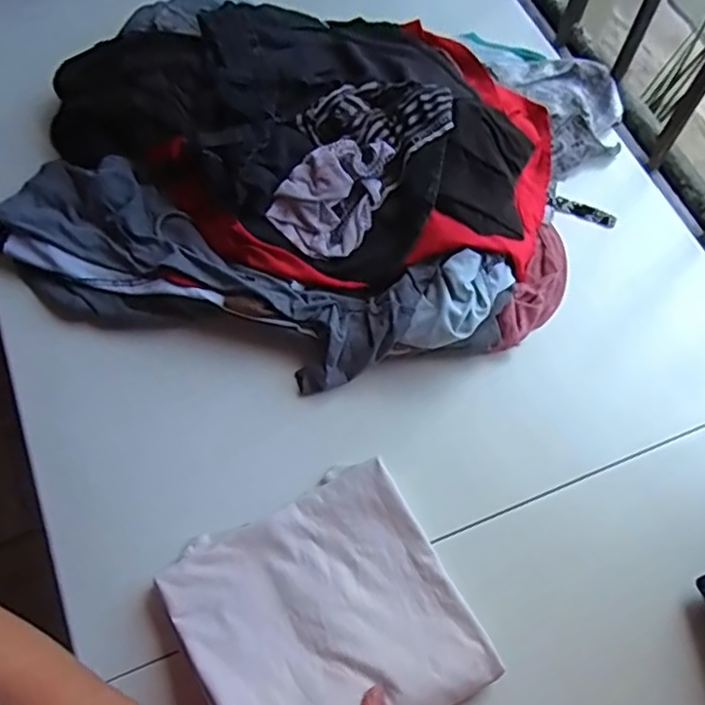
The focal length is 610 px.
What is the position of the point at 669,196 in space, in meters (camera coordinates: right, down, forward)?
(0.394, -0.191, 0.766)

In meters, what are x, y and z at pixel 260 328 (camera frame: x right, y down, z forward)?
(-0.091, -0.022, 0.610)

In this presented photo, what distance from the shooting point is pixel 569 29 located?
86.2 cm

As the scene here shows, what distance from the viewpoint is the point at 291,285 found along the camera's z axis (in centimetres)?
62.8

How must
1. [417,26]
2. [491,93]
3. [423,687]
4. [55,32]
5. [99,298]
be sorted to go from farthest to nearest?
[55,32]
[417,26]
[491,93]
[99,298]
[423,687]

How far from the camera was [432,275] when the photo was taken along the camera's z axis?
605 millimetres

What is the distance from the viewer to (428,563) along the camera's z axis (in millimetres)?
519

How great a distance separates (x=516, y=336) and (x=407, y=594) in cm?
28.4

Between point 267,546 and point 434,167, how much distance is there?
0.40 metres

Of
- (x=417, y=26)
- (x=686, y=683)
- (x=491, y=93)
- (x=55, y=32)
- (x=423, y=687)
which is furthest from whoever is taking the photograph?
(x=55, y=32)

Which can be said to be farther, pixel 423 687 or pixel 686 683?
pixel 686 683

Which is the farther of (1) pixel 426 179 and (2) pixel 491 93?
(2) pixel 491 93

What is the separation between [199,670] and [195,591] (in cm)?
6.4

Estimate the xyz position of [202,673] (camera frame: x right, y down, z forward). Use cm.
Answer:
(-11.5, 24.7, 45.0)

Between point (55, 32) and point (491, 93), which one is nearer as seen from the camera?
point (491, 93)

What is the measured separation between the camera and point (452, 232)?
0.60 meters

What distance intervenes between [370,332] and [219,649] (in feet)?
1.03

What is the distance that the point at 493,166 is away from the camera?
64.7cm

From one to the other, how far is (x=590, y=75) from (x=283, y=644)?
75.4cm

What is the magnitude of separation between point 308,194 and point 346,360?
0.18 meters

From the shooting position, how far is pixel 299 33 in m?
0.76

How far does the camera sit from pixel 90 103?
691 millimetres

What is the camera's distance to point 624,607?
0.56 metres
